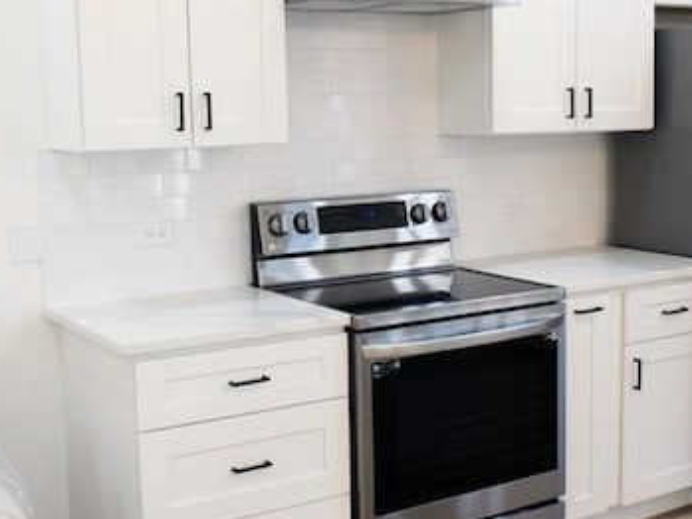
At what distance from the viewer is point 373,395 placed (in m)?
3.27

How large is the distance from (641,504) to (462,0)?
1942 mm

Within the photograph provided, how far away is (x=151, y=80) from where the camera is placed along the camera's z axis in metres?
3.21

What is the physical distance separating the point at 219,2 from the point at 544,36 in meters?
1.23

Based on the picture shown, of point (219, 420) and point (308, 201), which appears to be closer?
point (219, 420)

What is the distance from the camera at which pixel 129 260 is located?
11.7 feet

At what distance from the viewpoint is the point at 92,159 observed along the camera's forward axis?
11.4 feet

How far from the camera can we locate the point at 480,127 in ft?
12.8

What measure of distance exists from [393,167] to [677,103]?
1.10 metres

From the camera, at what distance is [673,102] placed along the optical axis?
4161 mm

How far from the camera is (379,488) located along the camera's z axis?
3319mm

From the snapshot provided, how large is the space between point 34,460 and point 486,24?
6.62 feet

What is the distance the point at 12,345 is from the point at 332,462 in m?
1.01

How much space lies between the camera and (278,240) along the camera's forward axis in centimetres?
370

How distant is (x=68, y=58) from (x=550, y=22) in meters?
1.67

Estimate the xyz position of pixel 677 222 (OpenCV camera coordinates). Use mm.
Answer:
(1258, -139, 4225)

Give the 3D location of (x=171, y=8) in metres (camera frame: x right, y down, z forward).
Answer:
(-0.49, -0.70, 3.20)

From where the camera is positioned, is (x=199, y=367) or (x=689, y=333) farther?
(x=689, y=333)

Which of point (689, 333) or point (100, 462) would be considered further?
point (689, 333)

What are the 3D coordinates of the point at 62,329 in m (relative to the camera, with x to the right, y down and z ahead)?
(-0.84, 0.21, 3.45)

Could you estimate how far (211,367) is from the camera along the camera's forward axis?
120 inches
